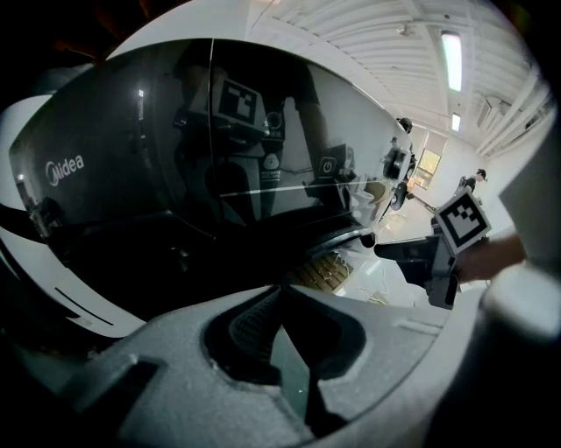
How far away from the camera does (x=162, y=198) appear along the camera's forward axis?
6.2 cm

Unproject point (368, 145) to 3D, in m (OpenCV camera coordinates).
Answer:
(0.094, -0.081, 0.115)

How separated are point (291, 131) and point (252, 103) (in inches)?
1.15

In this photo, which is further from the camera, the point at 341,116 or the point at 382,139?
the point at 382,139

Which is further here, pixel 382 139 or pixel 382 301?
pixel 382 301

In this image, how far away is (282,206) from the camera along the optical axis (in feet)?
0.356

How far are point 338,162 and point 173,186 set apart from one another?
127mm

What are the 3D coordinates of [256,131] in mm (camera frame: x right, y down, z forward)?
(-14, -51, 66)

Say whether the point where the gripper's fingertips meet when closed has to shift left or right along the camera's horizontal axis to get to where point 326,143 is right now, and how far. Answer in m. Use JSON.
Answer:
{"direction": "right", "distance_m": 0.028}

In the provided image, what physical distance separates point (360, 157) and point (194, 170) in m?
0.149

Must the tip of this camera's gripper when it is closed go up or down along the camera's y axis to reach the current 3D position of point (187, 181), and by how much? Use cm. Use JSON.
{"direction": "up", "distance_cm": 7.6}

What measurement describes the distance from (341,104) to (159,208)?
0.475 feet

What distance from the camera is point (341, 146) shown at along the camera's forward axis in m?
0.100

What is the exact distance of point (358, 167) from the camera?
0.415 ft

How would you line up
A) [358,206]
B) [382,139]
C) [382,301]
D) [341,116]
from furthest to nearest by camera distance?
[382,301], [358,206], [382,139], [341,116]

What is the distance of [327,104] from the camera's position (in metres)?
0.072

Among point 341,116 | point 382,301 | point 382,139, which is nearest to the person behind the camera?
point 341,116

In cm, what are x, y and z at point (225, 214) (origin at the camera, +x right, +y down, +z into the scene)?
(-3.8, -0.4, 8.8)

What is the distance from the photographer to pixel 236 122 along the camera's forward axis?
0.059 metres

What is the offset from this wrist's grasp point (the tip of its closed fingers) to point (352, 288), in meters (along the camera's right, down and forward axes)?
(0.649, 0.561, 0.929)

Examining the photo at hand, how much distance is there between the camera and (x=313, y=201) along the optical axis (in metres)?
0.123

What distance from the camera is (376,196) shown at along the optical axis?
19.7 cm

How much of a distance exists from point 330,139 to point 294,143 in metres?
0.033

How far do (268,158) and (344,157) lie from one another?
0.076m

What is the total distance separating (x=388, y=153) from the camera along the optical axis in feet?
0.477

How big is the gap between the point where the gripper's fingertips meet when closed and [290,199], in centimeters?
7.1
